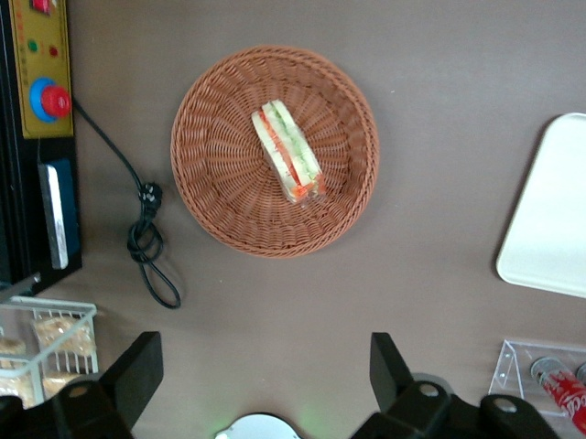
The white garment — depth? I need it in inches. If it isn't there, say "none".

none

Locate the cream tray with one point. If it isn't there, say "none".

<549, 219>

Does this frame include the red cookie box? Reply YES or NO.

NO.

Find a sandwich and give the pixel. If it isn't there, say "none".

<287, 151>

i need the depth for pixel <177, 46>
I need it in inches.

Roughly 20.2 inches.

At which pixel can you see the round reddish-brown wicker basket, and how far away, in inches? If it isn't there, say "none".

<220, 182>, 21.8 inches

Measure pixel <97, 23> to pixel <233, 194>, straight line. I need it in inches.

Roughly 12.4 inches.

